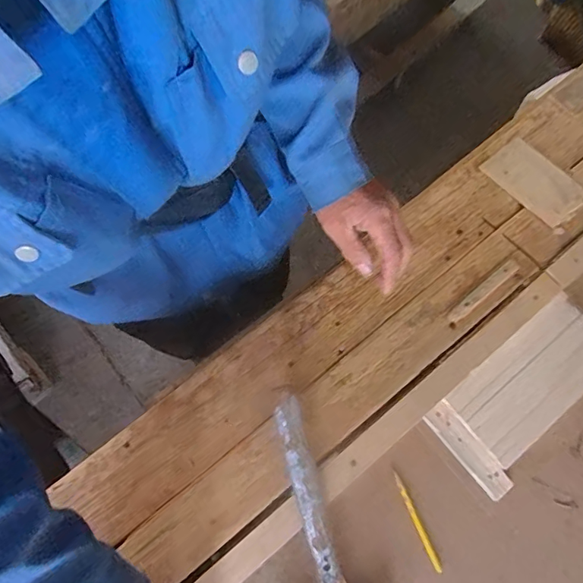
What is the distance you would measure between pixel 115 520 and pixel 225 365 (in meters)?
0.21

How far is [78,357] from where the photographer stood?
131.4 centimetres

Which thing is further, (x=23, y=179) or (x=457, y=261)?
(x=457, y=261)

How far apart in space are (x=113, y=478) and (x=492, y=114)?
1532 mm

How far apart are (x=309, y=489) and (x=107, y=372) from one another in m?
1.01

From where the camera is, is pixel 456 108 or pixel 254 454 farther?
pixel 456 108

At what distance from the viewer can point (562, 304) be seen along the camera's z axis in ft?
1.93

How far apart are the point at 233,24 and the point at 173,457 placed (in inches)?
17.70

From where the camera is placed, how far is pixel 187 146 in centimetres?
34.6

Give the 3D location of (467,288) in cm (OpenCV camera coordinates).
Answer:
(22.1, -0.4, 58.0)

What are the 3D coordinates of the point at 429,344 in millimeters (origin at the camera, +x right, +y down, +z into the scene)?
(169, 65, 566)

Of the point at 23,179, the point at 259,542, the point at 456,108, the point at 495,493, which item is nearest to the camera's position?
the point at 23,179

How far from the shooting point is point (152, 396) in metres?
1.33

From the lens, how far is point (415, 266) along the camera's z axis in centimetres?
59.6

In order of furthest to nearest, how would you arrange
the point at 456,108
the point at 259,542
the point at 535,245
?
the point at 456,108, the point at 535,245, the point at 259,542

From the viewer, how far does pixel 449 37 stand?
1533 mm

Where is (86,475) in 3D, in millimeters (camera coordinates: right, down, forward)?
(-236, 211, 530)

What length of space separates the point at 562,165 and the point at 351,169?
0.37 meters

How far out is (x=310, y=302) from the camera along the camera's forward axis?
0.59 metres

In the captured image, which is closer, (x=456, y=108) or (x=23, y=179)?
(x=23, y=179)

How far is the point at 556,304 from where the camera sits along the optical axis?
0.59 m

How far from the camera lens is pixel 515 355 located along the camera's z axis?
57.0 cm

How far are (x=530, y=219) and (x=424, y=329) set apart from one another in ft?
0.70
